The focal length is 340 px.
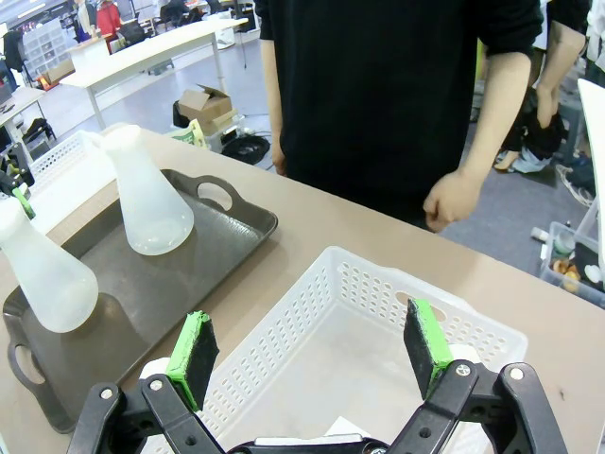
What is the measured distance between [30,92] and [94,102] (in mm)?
882

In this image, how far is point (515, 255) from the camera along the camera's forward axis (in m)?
1.434

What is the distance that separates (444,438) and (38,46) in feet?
21.782

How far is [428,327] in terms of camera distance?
11.1 centimetres

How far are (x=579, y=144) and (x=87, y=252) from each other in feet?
8.649

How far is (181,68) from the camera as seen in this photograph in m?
4.127

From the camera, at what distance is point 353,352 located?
0.336 meters

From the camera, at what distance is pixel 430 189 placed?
551mm

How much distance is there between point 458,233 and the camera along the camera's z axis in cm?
157.3

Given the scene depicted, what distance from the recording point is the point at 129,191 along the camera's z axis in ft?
1.264

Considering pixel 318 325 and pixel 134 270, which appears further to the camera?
pixel 134 270

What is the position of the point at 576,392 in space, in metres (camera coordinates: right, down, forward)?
(0.295, 0.170, 0.257)

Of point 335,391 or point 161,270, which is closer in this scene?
point 335,391

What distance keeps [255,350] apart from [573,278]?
1.486 meters

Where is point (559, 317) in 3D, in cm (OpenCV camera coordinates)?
(30.7, 9.9, 32.4)

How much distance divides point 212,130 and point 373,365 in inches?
83.79

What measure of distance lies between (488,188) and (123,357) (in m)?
1.957

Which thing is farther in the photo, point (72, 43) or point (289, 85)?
point (72, 43)

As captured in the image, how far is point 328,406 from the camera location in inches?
11.74

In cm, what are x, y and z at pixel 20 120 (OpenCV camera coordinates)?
(-380.4, -153.1, 328.4)

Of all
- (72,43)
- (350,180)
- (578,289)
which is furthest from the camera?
(72,43)

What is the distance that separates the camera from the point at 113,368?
1.106 ft

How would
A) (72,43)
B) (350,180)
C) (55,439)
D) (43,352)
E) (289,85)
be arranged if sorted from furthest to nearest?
1. (72,43)
2. (350,180)
3. (289,85)
4. (43,352)
5. (55,439)
